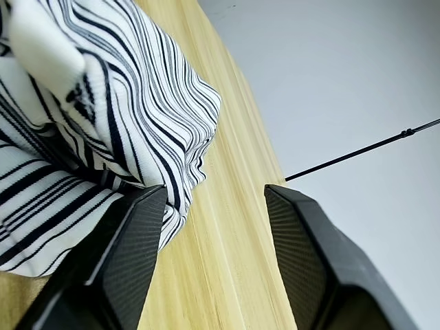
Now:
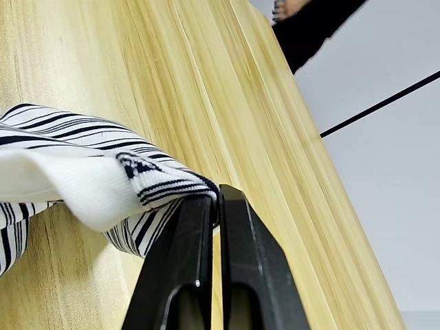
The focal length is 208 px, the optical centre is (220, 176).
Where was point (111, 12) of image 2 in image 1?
[187, 54]
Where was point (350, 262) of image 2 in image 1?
hidden
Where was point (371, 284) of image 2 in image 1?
hidden
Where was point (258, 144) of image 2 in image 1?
[264, 175]
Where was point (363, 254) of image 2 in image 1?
hidden
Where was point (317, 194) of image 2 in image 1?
hidden
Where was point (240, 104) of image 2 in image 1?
[251, 142]
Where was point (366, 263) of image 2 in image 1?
hidden
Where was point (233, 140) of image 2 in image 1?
[253, 167]
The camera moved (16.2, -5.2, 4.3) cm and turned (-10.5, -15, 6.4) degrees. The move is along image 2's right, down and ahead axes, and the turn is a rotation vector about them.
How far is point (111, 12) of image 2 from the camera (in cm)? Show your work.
Same point in image 1: (187, 54)
Lens distortion: small
With the camera's turn undone = (187, 54) rotated by (10.5, 15, -6.4) degrees = (224, 1)
Parallax in x = 224 − 111 = 113 px
Pixels from centre = 224 − 220 = 4 px
Depth = (focal length × move right − pixels from centre × move ahead) ÷ parallax = (208 × 16.2 − 4 × 4.3) ÷ 113 = (3369.6 − 17.2) ÷ 113 = 3352.4 ÷ 113 = 29.7 cm
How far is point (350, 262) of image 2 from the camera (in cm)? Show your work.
Same point in image 1: hidden, so can't triangulate
Depth by eye ≈ 53.3 cm
